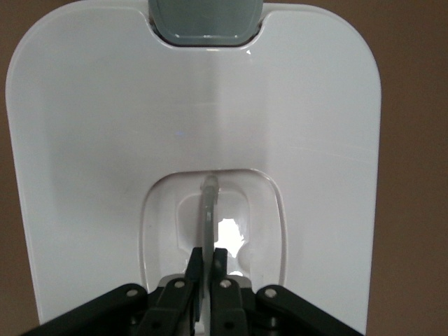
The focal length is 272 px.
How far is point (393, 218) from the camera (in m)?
0.353
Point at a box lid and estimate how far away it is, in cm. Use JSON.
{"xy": [294, 133], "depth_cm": 17.7}
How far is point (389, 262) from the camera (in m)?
0.363
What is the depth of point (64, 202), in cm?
17.0
